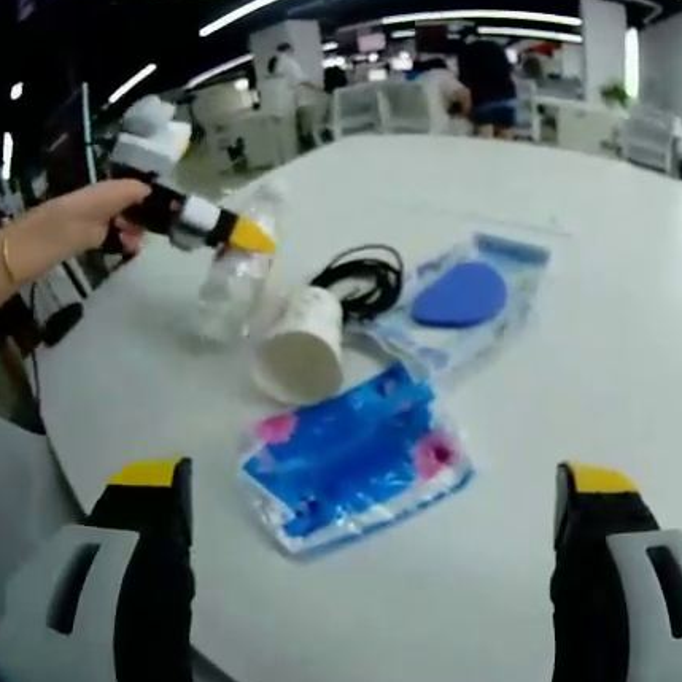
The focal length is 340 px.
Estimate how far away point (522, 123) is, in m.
2.273
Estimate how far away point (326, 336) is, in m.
0.232
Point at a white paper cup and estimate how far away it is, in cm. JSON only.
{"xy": [302, 345], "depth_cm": 22.9}
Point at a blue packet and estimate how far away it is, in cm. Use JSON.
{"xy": [355, 461], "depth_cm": 19.3}
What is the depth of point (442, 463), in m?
0.199
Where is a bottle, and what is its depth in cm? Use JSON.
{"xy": [231, 283], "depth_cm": 28.7}
